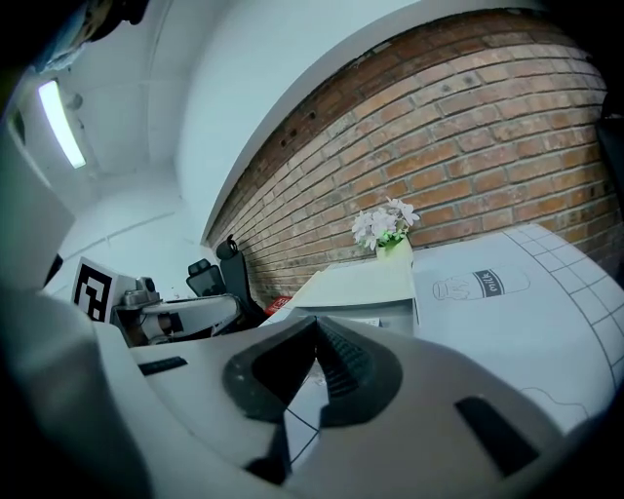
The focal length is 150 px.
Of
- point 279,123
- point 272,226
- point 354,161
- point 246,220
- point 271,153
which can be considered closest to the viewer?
point 354,161

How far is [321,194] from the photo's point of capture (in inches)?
23.67

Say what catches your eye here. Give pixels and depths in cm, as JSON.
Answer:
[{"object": "box", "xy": [375, 292], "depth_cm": 23.0}]

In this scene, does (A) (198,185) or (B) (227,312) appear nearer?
(B) (227,312)

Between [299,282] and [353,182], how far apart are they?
67.3cm

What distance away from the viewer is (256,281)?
1376 mm

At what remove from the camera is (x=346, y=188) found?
52.6cm

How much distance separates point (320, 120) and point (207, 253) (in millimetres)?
2621

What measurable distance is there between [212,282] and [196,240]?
833 millimetres

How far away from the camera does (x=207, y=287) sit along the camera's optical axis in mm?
1843

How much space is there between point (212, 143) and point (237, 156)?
41.3cm

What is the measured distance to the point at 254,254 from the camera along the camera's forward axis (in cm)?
118.6

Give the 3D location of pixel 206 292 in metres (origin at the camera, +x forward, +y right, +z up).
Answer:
(1.809, -1.595, -0.684)

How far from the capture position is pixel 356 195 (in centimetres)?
51.5

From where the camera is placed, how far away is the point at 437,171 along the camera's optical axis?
1.080 feet

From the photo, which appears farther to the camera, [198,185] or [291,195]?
[198,185]

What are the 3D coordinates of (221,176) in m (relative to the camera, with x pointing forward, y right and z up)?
(0.813, -0.610, 0.451)

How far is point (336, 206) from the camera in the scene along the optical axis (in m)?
0.579
